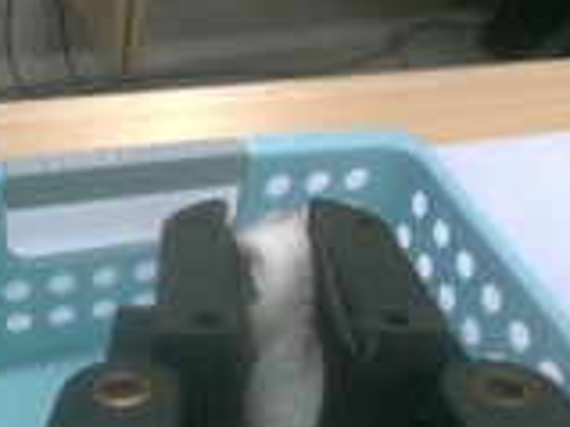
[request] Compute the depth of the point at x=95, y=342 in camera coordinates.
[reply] 27.9 cm, roughly.
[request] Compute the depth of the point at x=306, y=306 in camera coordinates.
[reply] 9.5 cm, roughly.
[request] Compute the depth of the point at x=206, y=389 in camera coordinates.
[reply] 7.9 cm, roughly.
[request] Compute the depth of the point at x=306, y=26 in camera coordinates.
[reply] 188.7 cm, roughly.
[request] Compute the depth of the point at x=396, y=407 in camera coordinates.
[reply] 7.7 cm, roughly.
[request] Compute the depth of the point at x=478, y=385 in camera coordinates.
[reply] 7.1 cm, roughly.
